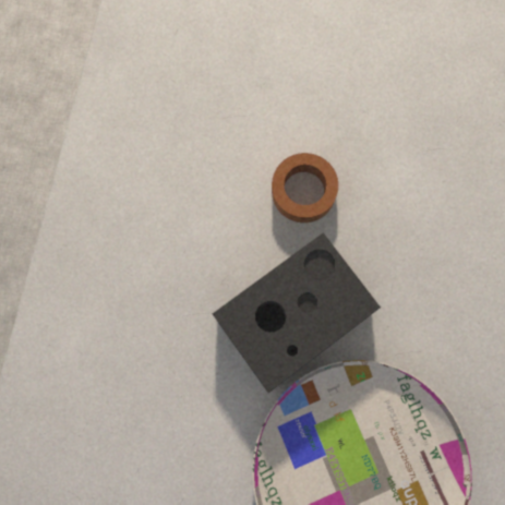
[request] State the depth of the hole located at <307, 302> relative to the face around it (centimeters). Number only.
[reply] 0.4
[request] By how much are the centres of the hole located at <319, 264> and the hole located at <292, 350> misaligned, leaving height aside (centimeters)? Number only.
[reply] 6.2
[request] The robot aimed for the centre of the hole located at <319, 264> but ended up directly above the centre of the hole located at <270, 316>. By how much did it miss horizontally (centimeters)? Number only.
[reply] 4.9
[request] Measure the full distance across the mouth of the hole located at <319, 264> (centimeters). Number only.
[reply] 2.2
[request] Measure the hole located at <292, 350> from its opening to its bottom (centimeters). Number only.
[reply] 0.9
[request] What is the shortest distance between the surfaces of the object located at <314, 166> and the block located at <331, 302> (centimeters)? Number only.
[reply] 1.7
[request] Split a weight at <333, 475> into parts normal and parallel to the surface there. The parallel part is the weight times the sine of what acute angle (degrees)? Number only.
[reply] 0
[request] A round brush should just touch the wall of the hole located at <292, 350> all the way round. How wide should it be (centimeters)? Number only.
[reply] 0.8
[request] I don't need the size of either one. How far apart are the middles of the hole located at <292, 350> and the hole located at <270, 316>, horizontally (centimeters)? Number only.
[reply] 2.7
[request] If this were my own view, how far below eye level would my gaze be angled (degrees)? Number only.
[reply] 80
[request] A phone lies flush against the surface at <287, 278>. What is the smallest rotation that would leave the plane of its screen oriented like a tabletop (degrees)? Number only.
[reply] 0
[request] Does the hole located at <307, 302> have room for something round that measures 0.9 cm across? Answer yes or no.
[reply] yes
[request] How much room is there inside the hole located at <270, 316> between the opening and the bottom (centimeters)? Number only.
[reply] 2.4
